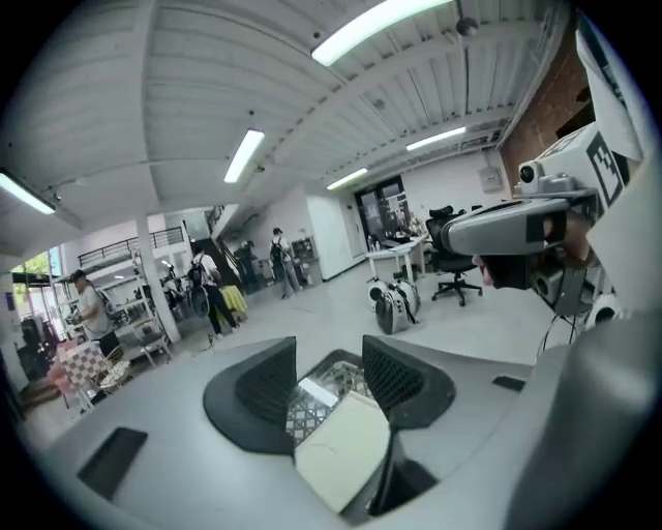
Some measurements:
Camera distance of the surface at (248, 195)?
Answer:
About 11.6 feet
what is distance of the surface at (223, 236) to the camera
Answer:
About 15.7 feet
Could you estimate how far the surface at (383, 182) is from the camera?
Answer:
About 15.8 feet
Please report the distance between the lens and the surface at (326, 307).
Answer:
About 8.7 feet
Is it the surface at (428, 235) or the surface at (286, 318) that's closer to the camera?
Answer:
The surface at (286, 318)
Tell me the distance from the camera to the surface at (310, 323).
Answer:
About 7.4 feet
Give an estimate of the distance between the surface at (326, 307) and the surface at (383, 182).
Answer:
About 14.9 feet
